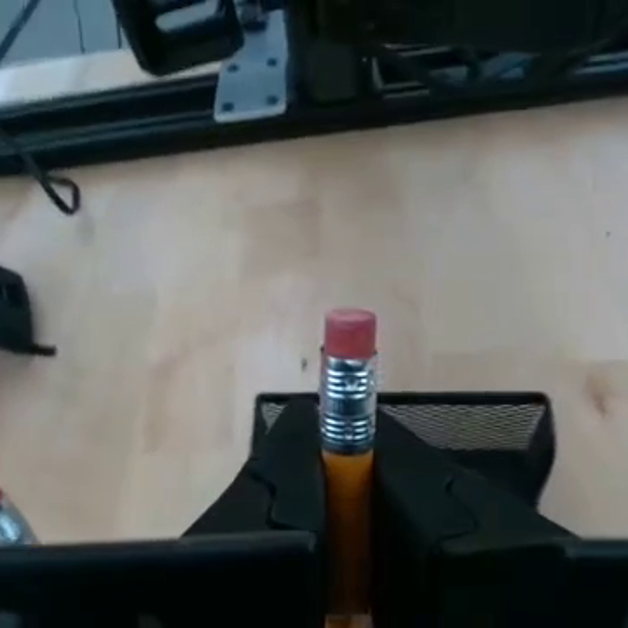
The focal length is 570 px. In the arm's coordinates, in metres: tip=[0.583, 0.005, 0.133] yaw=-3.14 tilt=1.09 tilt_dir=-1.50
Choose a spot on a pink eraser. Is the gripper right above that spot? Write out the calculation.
Pink eraser: at (349, 332)
Going straight down, the gripper lands at: (358, 608)
Gap right in the image ~ 0.004 m
Gap up in the image ~ -0.006 m (measured parallel to the ground, though from here the point appears above the landing spot)
Image right, in the arm's axes = (cos(yaw), sin(yaw)) = (cos(-3.14), sin(-3.14)) = (-1.000, -0.002)
Image up, in the arm's axes = (-sin(yaw), cos(yaw)) = (0.002, -1.000)
Move = gap right * image right + gap up * image up = 0.004 * (-1.000, -0.002) + (-0.006) * (0.002, -1.000) = (-0.004, 0.006) m
Goal = tip + move = (0.583, 0.005) + (-0.004, 0.006) = (0.579, 0.011) m
Length of the move = sqrt((-0.004)**2 + 0.006**2) = 0.007 m
Lined up (within 0.02 m)? 0.007 < 0.02, so yes
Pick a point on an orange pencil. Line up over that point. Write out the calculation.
Orange pencil: at (348, 428)
Going straight down, the gripper lands at: (358, 608)
Gap right in the image ~ 0.003 m
Gap up in the image ~ -0.017 m (measured parallel to the ground, though from here the point appears above the landing spot)
Image right, in the arm's axes = (cos(yaw), sin(yaw)) = (cos(-3.14), sin(-3.14)) = (-1.000, -0.002)
Image up, in the arm's axes = (-sin(yaw), cos(yaw)) = (0.002, -1.000)
Move = gap right * image right + gap up * image up = 0.003 * (-1.000, -0.002) + (-0.017) * (0.002, -1.000) = (-0.003, 0.017) m
Goal = tip + move = (0.583, 0.005) + (-0.003, 0.017) = (0.580, 0.022) m
Length of the move = sqrt((-0.003)**2 + 0.017**2) = 0.017 m
Lined up already (within 0.02 m)? 0.017 < 0.02, so yes
